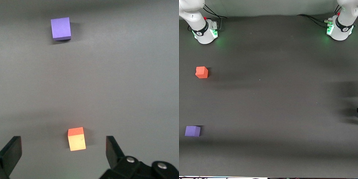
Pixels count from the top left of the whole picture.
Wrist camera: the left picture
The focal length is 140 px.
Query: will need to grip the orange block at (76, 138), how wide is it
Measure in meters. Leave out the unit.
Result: 0.06
